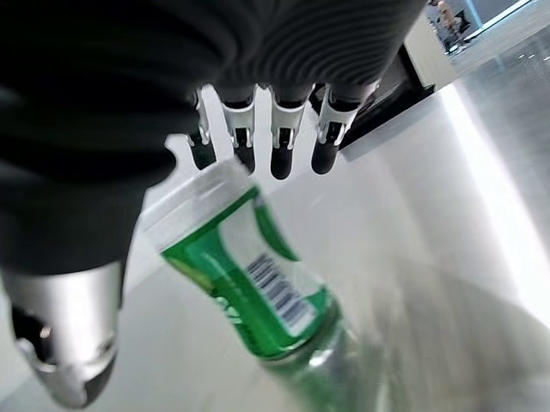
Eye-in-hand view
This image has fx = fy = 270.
What is the true 3D distance from point <209, 190> to point <290, 296>?
Estimated: 6.2 cm.
What is the true 3D distance from point <293, 356> to point <459, 379>?
Estimated: 14.5 cm.
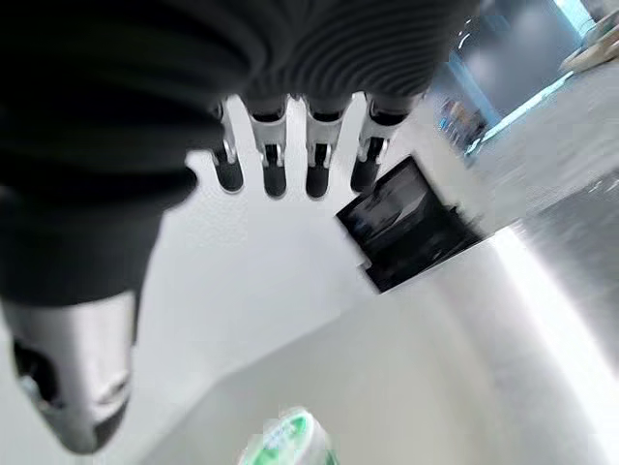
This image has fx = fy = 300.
What is the true 3D distance from point <186, 296> to point <103, 353>?
Estimated: 75.0 cm.
What is the true 3D distance from point <98, 139> to point <347, 271>?
Estimated: 98.7 cm.
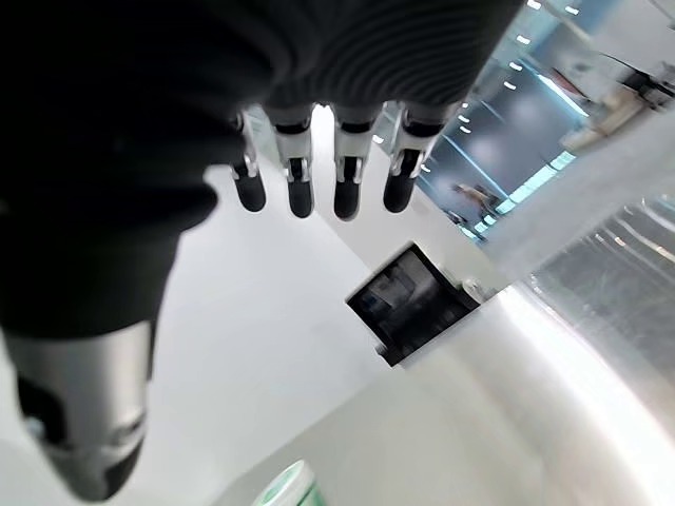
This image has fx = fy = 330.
What is the true 3D distance from point <32, 415> to point <375, 95>?
Estimated: 9.7 cm.
What is the true 3D distance from point <271, 381> to point <410, 125>?
Estimated: 91.8 cm.
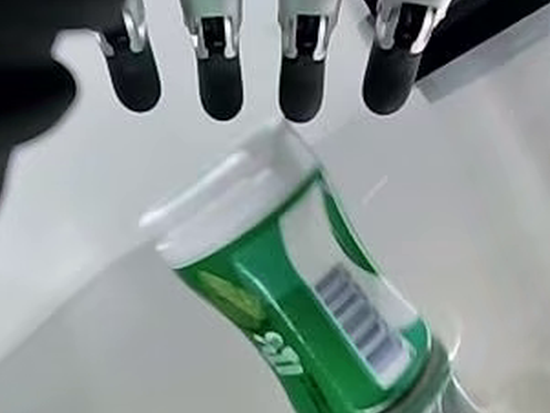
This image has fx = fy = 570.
What is the true 3D distance from point <183, 269> to point <315, 318>?
Estimated: 3.7 cm.
What is the true 3D distance from point <99, 249> to point <6, 247>?
Estimated: 11.2 cm.
